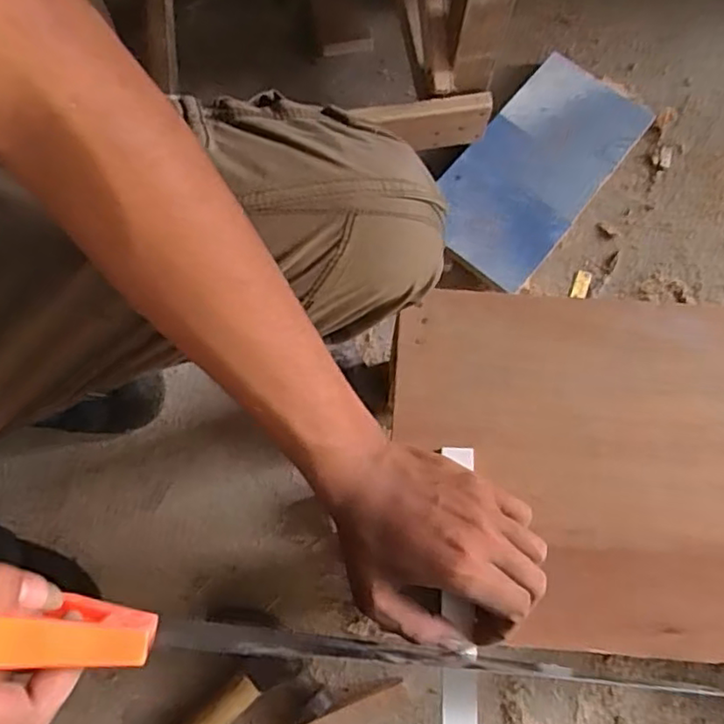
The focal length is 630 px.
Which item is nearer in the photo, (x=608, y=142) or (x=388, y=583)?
(x=388, y=583)

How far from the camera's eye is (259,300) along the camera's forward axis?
29.5 cm

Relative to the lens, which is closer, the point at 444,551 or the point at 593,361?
the point at 444,551

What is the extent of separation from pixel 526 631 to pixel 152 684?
0.369m

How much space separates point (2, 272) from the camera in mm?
345

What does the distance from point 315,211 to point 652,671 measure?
1.701ft

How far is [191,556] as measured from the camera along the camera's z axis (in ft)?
1.968

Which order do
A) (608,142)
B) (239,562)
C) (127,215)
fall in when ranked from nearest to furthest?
(127,215)
(239,562)
(608,142)

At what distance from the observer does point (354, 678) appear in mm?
564

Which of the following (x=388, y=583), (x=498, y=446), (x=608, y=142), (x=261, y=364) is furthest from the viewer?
(x=608, y=142)

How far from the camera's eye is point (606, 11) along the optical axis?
0.749 meters

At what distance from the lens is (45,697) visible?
0.891 feet

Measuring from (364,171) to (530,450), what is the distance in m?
0.204

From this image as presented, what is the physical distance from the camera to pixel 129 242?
258mm

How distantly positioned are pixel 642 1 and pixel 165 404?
72.2 cm

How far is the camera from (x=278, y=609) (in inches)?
23.11

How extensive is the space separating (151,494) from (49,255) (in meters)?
0.324

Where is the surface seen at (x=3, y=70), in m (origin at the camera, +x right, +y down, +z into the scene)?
(-0.116, -0.094, 0.205)

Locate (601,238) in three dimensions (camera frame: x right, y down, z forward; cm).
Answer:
(25.6, -13.2, 67.6)

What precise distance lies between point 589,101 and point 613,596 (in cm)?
53.9

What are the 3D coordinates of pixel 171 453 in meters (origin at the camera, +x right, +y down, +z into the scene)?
(-0.188, 0.090, 0.623)

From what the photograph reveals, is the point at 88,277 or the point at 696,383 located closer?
the point at 88,277

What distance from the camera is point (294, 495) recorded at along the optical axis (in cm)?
61.1
